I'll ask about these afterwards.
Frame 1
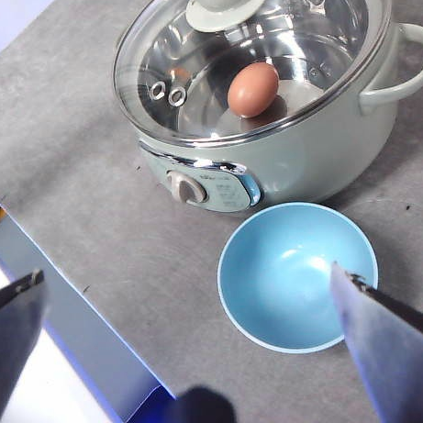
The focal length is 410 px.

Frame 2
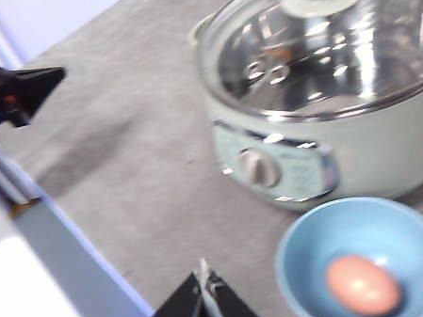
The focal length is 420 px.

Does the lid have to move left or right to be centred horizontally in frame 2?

left

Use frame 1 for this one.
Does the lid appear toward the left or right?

right

